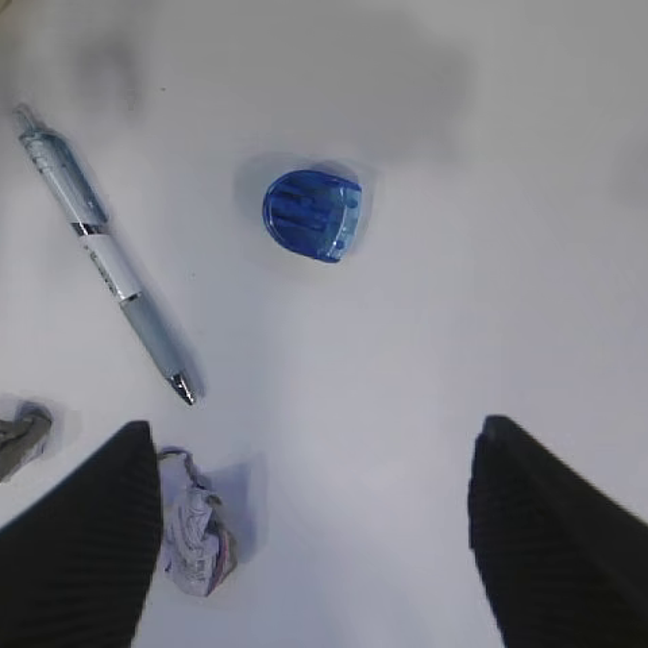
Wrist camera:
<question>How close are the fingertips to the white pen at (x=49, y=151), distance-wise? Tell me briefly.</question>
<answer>About 22.1 centimetres straight-line.</answer>
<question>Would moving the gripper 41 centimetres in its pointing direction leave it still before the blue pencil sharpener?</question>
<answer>No.</answer>
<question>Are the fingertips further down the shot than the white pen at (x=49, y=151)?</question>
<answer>Yes.</answer>
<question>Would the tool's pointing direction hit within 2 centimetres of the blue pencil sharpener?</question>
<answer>Yes.</answer>
